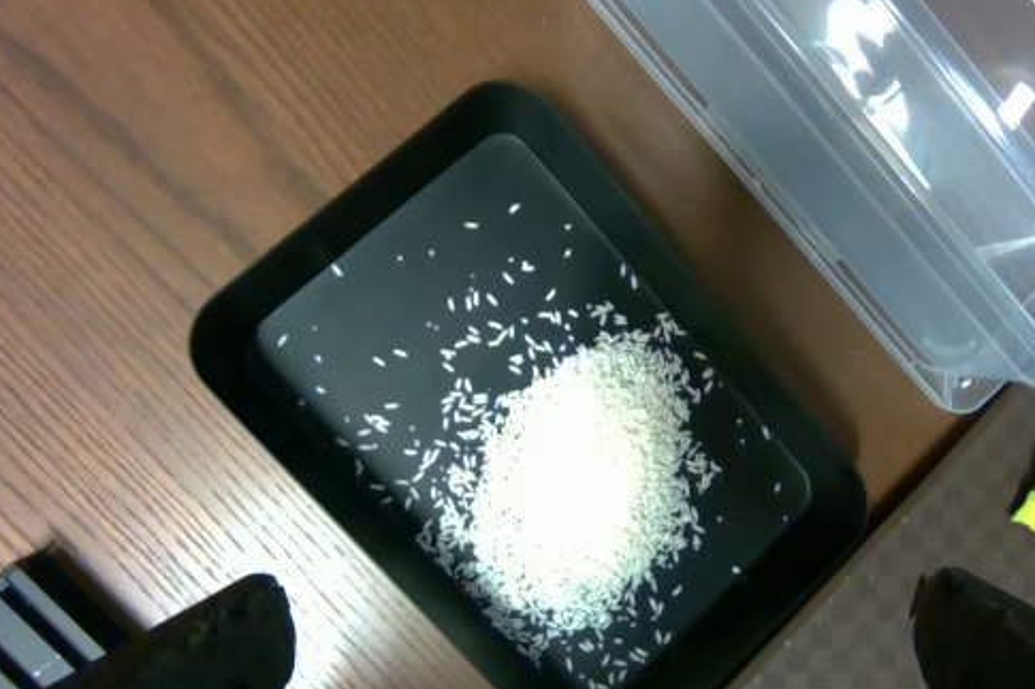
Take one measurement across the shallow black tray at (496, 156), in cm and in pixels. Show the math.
Actual size ≈ 29.2 cm
Edge pixels: (339, 197), (737, 668)
Size in pixels = sqrt((737 - 339)^2 + (668 - 197)^2) = 617 px
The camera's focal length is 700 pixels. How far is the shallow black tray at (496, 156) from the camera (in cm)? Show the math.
Depth = focal length * actual size / size in pixels = 700 * 29.2 / 617 = 33.1 cm
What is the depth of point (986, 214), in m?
0.378
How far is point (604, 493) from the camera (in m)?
0.342
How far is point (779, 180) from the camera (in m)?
0.353
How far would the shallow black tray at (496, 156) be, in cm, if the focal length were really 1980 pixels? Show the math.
Depth = focal length * actual size / size in pixels = 1980 * 29.2 / 617 = 93.7 cm
